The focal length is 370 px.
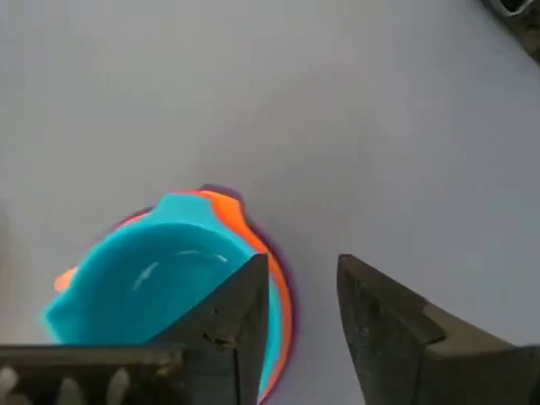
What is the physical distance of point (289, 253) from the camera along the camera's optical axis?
0.616 ft

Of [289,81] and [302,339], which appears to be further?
[289,81]

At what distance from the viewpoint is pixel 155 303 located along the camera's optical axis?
0.562 ft

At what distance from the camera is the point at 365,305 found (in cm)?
8.1

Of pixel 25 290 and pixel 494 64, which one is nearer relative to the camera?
pixel 25 290

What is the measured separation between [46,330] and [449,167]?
225 millimetres

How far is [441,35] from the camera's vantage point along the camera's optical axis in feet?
0.68

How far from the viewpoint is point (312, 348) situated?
0.18 m

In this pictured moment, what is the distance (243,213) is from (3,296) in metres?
0.13

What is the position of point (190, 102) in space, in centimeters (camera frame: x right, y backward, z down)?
(-4.4, -20.2, -5.5)

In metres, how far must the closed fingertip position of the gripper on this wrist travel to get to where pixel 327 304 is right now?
0.08

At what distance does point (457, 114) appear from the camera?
201mm

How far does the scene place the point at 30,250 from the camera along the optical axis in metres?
0.19

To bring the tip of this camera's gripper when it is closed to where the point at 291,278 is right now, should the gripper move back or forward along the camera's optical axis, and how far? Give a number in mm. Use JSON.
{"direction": "forward", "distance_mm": 76}

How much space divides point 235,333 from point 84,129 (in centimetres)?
17.9

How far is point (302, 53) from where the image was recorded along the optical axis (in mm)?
207

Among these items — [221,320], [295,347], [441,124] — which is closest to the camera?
[221,320]

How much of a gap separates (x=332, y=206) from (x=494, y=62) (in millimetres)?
126

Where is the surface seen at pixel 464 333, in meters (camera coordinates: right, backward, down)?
(0.033, -0.061, 0.022)

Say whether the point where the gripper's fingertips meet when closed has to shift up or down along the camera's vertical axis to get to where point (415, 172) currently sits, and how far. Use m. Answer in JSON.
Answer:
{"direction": "up", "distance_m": 0.036}

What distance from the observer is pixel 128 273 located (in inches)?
6.40

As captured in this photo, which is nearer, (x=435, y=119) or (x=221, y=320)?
(x=221, y=320)

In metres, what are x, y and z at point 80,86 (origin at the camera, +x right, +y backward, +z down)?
(-0.106, -0.204, -0.065)

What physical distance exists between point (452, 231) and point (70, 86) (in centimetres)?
22.4

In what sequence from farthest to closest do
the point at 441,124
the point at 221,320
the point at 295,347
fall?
the point at 441,124, the point at 295,347, the point at 221,320

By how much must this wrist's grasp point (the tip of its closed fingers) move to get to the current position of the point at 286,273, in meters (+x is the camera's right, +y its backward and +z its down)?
(-0.002, -0.077, 0.016)

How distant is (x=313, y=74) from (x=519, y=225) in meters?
0.14
